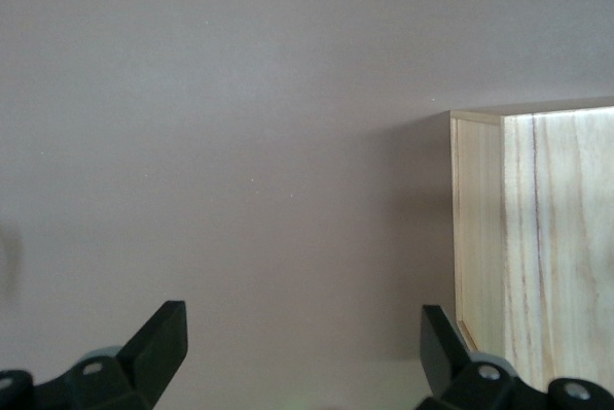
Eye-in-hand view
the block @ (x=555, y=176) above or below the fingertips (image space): Above.
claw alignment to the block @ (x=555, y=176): Right 235 millimeters and up 42 millimeters.
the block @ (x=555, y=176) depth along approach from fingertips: 234 millimeters.
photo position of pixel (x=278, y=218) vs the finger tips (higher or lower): Higher.
